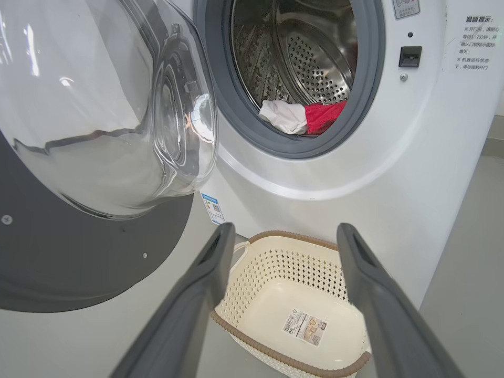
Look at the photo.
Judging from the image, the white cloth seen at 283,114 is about 10.3 centimetres long.
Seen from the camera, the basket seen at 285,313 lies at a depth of 57.8 centimetres.
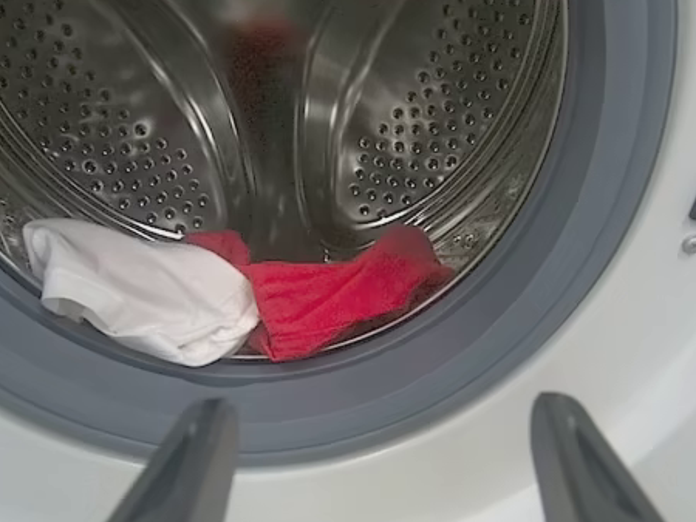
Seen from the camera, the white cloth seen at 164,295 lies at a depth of 40.6 centimetres.
